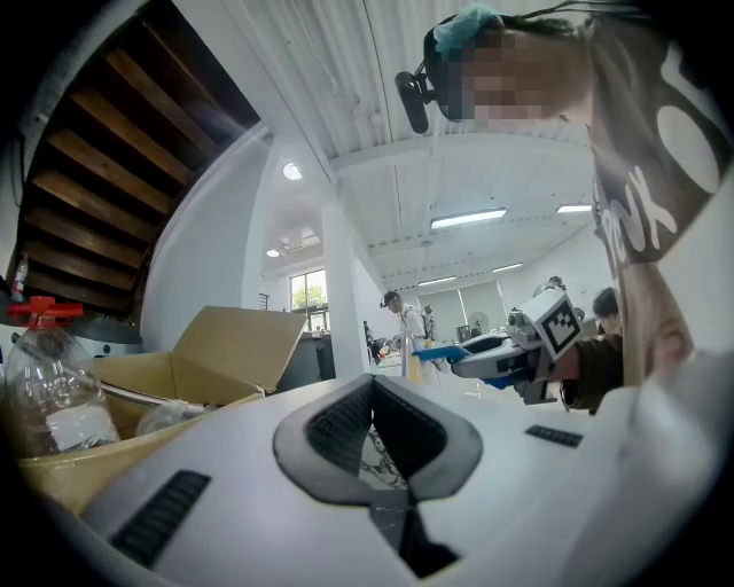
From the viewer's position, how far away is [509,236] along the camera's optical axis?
3.15 metres

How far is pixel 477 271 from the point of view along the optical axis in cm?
373.8

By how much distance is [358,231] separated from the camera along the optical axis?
2763mm

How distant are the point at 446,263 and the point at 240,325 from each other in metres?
4.19

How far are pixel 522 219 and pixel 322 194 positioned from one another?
4013 millimetres

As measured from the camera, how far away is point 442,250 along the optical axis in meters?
3.50

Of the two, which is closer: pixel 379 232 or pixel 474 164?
pixel 474 164

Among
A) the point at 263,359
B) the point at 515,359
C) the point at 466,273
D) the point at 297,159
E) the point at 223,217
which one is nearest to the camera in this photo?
the point at 515,359

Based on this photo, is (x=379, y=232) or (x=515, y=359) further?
(x=379, y=232)

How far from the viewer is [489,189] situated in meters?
2.06

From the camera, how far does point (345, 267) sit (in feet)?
4.97

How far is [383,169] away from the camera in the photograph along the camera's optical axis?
5.602 feet

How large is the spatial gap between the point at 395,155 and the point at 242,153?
1334 mm

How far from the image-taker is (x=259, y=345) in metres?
0.47

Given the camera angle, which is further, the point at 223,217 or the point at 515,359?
the point at 223,217

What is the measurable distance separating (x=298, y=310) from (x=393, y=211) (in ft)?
10.54

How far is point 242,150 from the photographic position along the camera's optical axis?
1.02 metres

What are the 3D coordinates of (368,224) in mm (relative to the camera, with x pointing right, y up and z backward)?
(10, 1103, -2691)

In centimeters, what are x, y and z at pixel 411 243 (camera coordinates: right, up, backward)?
(84.4, 95.3, -326.9)

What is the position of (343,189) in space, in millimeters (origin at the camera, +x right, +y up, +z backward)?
(-285, 1192, -1829)

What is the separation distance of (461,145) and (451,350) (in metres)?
1.98

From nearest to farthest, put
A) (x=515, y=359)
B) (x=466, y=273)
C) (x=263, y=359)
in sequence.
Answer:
1. (x=515, y=359)
2. (x=263, y=359)
3. (x=466, y=273)

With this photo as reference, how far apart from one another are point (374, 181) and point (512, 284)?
4367 millimetres
